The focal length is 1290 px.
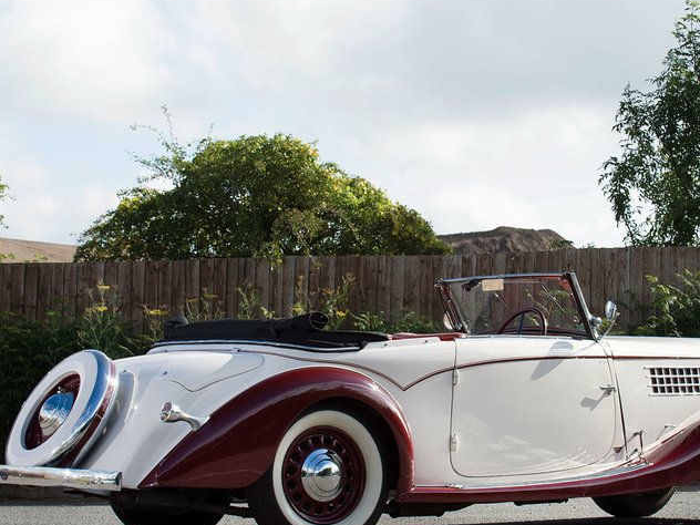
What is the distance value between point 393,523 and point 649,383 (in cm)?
213

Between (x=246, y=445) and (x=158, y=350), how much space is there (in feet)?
5.13

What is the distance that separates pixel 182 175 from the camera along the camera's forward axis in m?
22.9

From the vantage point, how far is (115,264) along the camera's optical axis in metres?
14.8

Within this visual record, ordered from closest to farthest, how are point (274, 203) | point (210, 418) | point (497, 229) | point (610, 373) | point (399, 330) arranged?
point (210, 418), point (610, 373), point (399, 330), point (274, 203), point (497, 229)

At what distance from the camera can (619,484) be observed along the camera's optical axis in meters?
7.42

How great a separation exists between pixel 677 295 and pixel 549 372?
5.93 metres

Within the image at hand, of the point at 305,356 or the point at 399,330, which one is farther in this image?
the point at 399,330

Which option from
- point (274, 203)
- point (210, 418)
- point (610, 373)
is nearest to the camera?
point (210, 418)

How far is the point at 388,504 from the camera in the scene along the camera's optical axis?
6950 millimetres

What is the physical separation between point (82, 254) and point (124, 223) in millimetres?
1325

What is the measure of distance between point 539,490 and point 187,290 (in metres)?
8.00

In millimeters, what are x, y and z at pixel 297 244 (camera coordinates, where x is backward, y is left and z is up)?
(-22616, 918, 320)

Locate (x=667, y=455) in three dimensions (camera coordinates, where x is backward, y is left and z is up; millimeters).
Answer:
(-7721, -1922, -1172)

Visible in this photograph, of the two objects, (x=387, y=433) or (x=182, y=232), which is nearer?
(x=387, y=433)

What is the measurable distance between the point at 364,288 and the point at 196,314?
1.86 metres

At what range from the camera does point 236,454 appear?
6267 mm

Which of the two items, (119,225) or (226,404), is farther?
(119,225)

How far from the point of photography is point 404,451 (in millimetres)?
6703

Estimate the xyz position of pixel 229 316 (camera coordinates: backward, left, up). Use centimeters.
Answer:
(-1430, 132, -59)

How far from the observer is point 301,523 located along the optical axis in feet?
21.1

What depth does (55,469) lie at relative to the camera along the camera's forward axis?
21.0 feet

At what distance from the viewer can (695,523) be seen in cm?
794
